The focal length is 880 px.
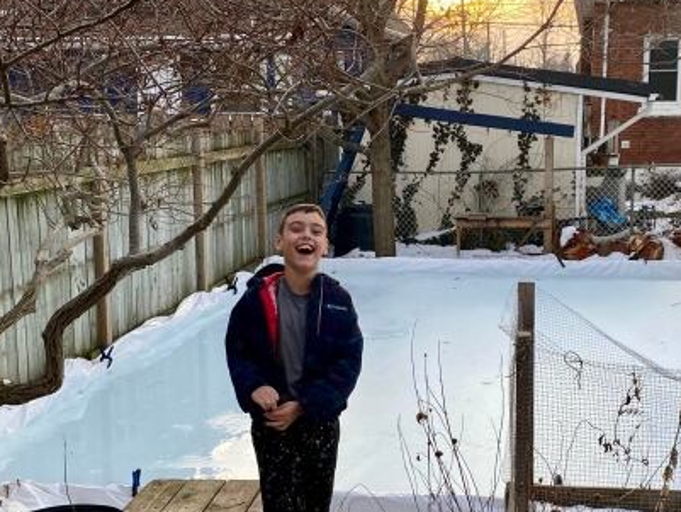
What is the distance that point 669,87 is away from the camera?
14.8 m

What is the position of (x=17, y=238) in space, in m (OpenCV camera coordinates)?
(-2.04, -0.12, 5.93)

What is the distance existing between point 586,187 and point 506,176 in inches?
51.4

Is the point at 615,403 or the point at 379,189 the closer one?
the point at 615,403

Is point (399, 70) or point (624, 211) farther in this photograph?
point (624, 211)

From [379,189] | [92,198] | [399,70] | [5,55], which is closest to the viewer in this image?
[5,55]

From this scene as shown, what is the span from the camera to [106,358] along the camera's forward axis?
658 centimetres

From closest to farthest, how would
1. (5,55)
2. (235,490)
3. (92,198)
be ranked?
(5,55)
(235,490)
(92,198)

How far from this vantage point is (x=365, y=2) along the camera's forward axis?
4.85m

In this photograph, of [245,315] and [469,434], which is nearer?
[245,315]

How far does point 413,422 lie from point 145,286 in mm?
3220

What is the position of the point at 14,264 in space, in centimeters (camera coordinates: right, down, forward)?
(-205, 4, 590)

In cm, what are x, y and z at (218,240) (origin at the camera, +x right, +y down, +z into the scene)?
(-124, -17, 927)

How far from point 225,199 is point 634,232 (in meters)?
8.46

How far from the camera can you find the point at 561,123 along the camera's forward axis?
1146 centimetres

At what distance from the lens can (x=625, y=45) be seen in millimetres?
14232

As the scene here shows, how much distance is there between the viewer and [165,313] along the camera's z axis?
8.22 m

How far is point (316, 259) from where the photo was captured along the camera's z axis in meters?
3.10

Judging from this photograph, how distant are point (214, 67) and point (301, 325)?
1489 mm

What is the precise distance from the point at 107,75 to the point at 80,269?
125 inches

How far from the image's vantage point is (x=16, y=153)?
19.1 ft

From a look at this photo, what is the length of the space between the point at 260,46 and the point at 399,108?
6.95 meters

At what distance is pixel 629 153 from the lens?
14.8 m
